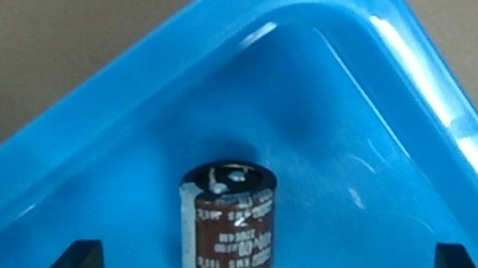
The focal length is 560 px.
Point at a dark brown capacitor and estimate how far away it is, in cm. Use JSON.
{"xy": [229, 246], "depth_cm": 16.7}
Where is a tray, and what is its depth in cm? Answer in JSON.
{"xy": [416, 71], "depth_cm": 16.2}
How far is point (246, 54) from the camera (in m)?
0.184
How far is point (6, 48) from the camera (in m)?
0.175
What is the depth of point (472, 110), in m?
0.166
